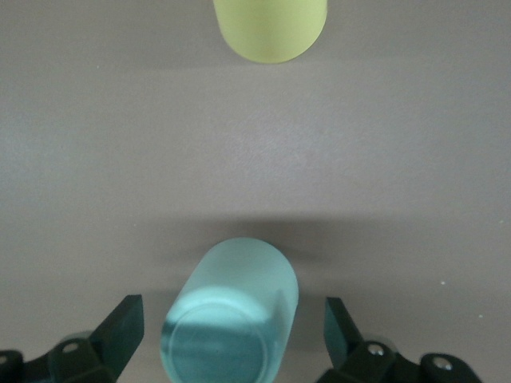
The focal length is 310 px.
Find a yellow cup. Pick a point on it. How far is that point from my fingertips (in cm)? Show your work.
Where the fingertips would meet: pixel (237, 305), depth ≈ 16.4 cm
Yellow cup: pixel (267, 31), depth ≈ 17.8 cm
Forward = object depth - fingertip depth = 17.8 - 16.4 = 1.4 cm
Right of the fingertips ≈ 1.6 cm
Down from the fingertips ≈ -15.3 cm
Total distance = sqrt(forward^2 + right^2 + down^2) = sqrt(1.4^2 + 1.6^2 + (-15.3)^2) = 15.4 cm
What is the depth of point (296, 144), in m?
0.212
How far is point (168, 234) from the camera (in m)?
0.223
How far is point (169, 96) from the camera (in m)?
0.221
